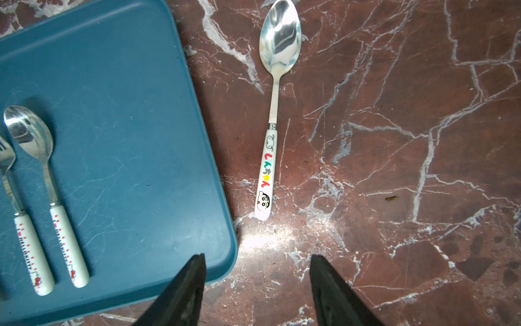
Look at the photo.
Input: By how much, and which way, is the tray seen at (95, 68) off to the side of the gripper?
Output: 16.2 cm left.
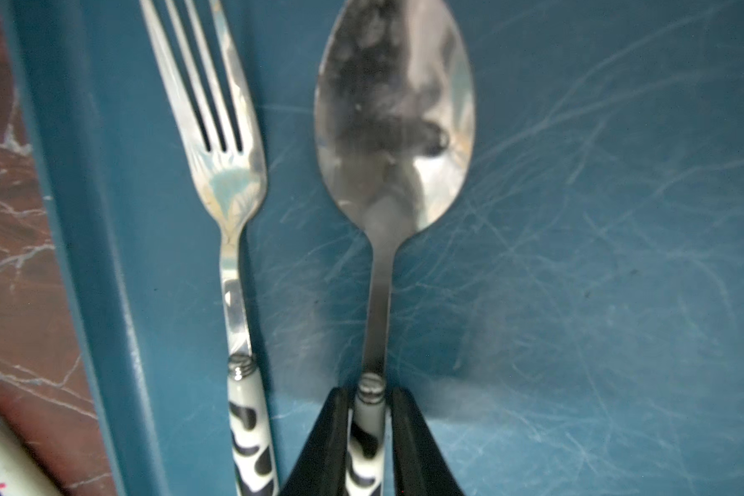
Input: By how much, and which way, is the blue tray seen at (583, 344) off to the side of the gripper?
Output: 6.5 cm right.
